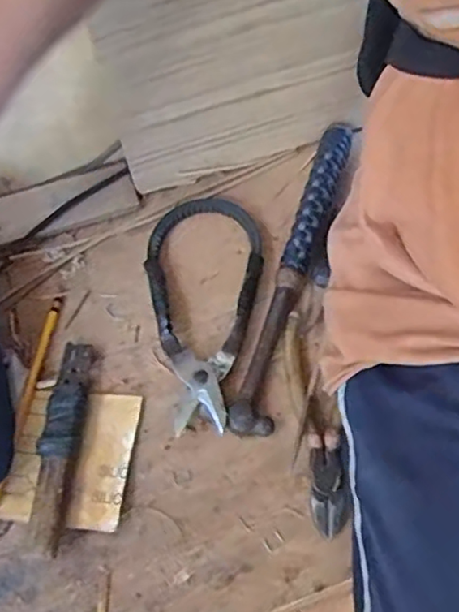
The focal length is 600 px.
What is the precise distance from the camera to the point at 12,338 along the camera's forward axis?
1.619 feet

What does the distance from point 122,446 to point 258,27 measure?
0.35 meters

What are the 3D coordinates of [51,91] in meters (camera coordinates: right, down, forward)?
(-0.147, -0.177, 0.499)

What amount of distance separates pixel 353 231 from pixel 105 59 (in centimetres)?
25.8

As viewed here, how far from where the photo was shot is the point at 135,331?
49.0 centimetres

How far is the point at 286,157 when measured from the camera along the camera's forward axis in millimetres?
578

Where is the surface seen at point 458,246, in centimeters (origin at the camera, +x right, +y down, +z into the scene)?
(11.6, -3.0, 30.6)

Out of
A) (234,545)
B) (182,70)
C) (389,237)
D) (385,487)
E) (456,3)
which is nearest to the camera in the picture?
(456,3)

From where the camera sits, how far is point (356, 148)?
0.59 m

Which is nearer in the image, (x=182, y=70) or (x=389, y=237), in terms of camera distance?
(x=389, y=237)

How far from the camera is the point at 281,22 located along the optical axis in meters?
0.50

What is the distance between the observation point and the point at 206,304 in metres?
0.50

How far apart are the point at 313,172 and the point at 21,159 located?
26.5cm

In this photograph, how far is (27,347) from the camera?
1.589ft

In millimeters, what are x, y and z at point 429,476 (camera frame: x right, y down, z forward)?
(104, 88, 311)

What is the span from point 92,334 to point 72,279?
2.33 inches

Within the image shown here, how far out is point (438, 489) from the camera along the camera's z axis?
1.005 ft

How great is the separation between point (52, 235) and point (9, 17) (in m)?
0.21

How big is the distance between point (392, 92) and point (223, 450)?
261 millimetres

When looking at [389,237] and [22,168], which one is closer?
[389,237]

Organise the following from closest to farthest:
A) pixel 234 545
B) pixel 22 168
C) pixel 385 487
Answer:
1. pixel 385 487
2. pixel 234 545
3. pixel 22 168

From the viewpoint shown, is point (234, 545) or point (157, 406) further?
point (157, 406)

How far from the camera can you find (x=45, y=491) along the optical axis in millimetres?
403
